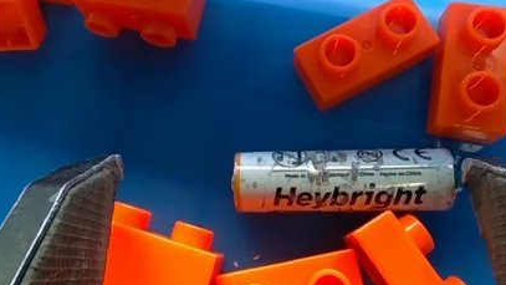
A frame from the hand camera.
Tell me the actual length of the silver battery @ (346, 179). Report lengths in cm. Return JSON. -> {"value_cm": 5.2}
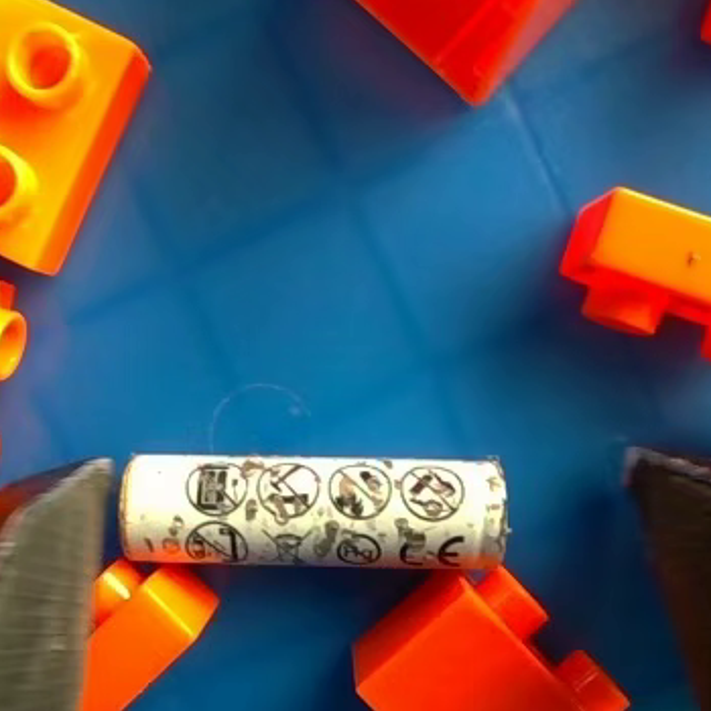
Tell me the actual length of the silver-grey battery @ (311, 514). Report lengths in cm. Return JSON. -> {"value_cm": 4.7}
